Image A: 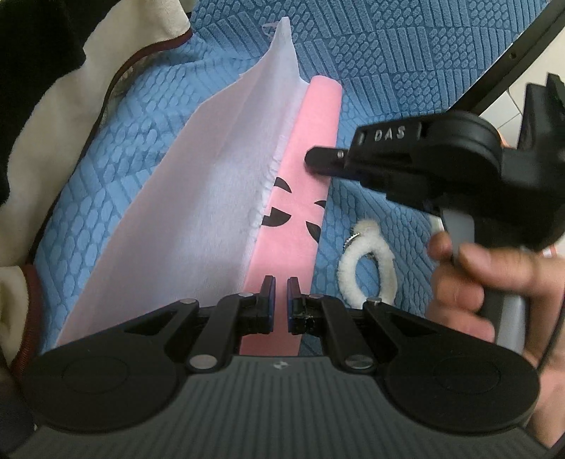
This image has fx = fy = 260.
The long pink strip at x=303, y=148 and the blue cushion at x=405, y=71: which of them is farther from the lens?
the blue cushion

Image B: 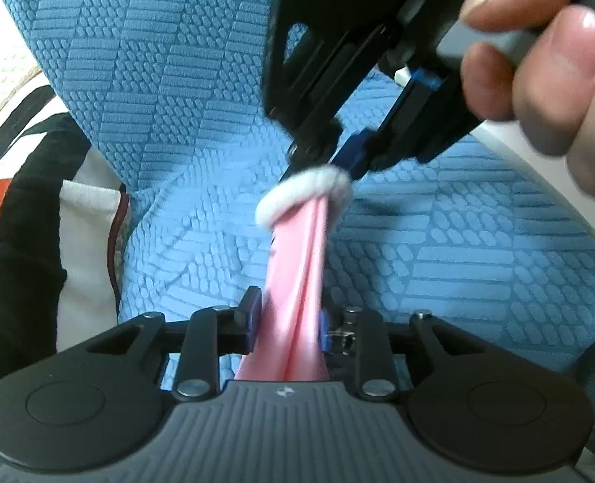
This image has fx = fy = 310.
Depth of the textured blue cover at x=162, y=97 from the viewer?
about 31.9cm

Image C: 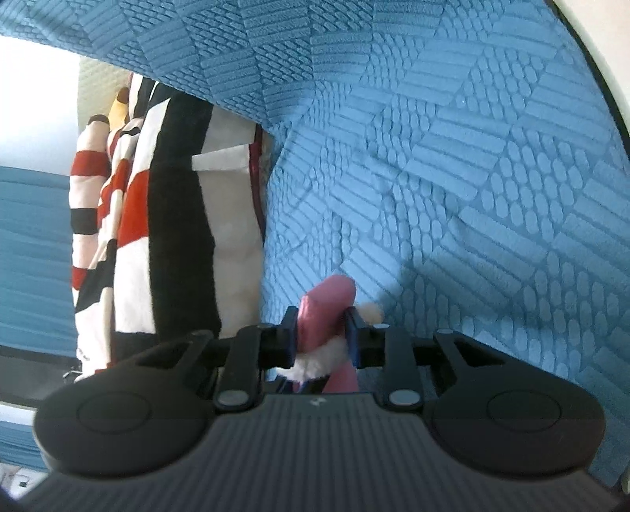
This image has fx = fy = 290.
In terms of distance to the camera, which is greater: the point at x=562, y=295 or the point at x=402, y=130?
the point at x=402, y=130

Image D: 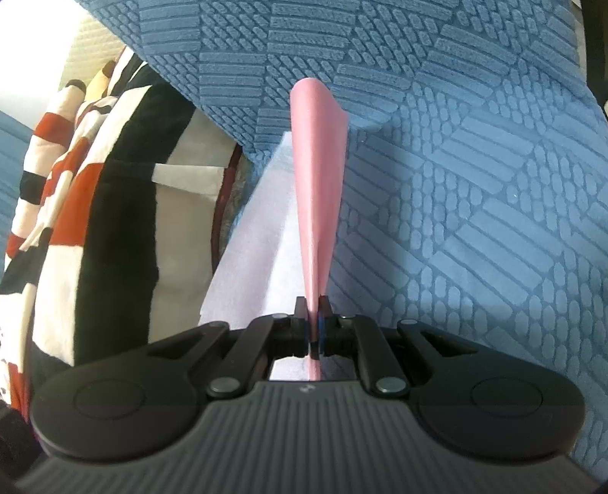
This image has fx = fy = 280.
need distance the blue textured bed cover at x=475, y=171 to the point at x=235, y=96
about 18.9cm

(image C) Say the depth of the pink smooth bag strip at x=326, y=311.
about 12.5cm

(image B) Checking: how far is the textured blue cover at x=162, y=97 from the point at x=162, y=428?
about 36.8cm

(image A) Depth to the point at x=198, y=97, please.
about 21.2cm

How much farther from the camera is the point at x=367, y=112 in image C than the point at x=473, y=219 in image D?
9.3cm

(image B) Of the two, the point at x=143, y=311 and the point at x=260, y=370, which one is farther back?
the point at x=143, y=311

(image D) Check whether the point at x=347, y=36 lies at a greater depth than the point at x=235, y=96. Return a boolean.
false

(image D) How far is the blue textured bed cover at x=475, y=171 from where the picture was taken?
about 14.8cm

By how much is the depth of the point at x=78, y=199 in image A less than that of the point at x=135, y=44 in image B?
12.9cm

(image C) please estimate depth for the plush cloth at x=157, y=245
about 29.7cm

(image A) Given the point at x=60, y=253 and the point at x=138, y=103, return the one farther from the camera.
the point at x=138, y=103

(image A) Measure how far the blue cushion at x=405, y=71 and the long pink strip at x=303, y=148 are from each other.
about 20.8cm

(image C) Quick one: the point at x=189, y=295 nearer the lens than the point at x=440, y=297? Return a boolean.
false

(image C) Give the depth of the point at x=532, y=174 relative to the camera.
about 12.7cm

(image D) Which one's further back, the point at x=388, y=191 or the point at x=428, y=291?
the point at x=388, y=191

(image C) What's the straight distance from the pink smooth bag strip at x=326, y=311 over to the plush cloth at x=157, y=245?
about 25.6cm

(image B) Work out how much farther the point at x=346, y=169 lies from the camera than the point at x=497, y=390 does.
about 10.4cm

